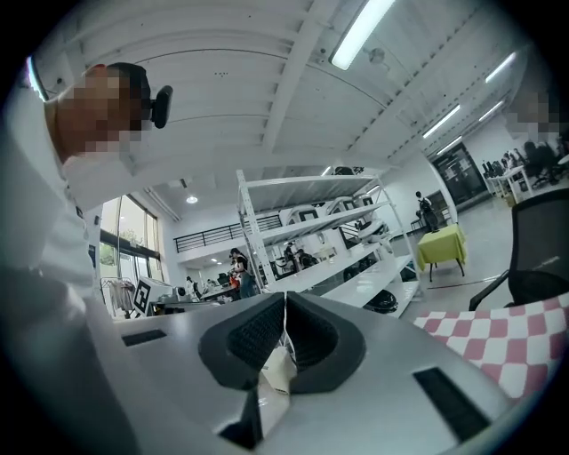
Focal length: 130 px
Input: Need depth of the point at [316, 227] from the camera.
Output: From the lens, the point at [316, 227] is about 1.59 m away.
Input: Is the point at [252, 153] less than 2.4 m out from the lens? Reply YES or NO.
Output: YES
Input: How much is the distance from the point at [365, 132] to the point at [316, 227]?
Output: From the point at [365, 132] to the point at [316, 227] it is 2.32 m.
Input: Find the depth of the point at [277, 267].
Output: Looking through the camera, the point at [277, 267] is about 6.30 m away.
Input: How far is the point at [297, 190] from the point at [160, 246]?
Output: The direct distance between the point at [297, 190] and the point at [160, 246] works out to 6.45 m.
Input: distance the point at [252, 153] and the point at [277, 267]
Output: A string stretched from the point at [252, 153] to the point at [277, 267] would measure 5.40 m.
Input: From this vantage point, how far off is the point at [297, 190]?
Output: The camera sees the point at [297, 190] at a depth of 1.40 m.
